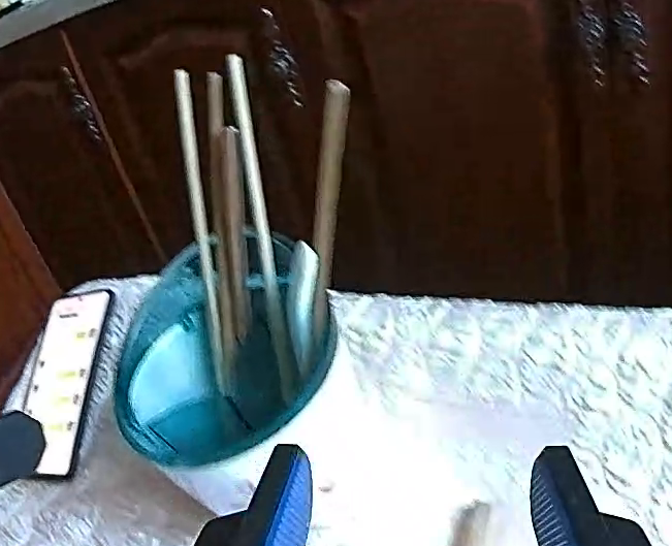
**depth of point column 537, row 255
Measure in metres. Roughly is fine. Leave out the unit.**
0.87

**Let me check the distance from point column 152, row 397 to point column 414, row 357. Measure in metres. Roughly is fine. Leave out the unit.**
0.16

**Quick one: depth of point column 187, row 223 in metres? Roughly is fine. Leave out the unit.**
1.08

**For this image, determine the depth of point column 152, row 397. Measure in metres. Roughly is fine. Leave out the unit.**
0.33

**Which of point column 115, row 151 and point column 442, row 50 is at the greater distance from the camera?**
point column 115, row 151

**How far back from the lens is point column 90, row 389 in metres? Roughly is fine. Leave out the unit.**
0.46

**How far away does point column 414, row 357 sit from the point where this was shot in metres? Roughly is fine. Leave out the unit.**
0.38

